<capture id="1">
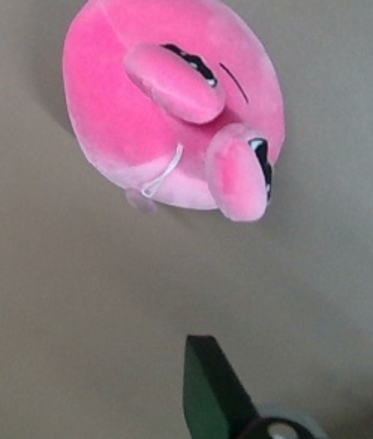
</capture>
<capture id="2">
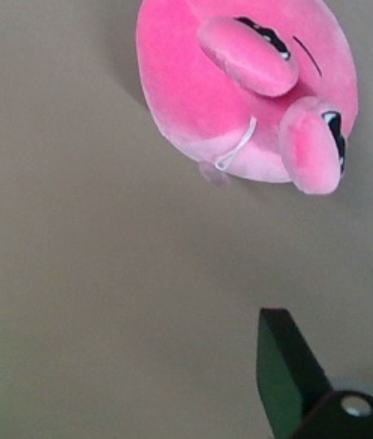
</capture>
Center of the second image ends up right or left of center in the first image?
Left

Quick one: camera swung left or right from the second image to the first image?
Right

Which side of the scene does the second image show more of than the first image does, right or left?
Left

